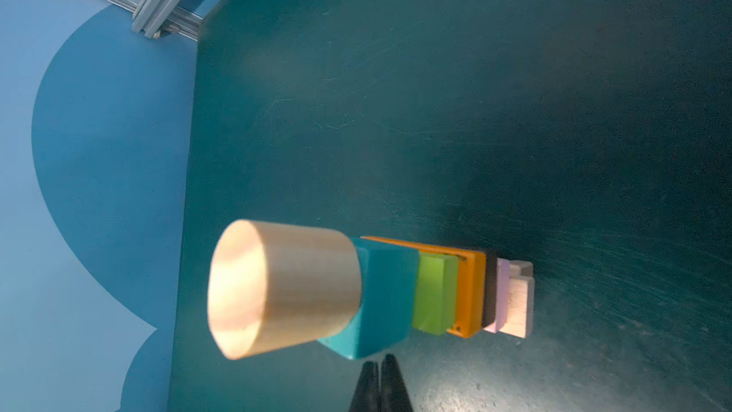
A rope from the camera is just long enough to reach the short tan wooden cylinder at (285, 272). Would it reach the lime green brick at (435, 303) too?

no

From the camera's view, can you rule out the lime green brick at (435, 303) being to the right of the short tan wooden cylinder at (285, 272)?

no

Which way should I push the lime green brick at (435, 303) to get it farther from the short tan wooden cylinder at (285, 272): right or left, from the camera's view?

right

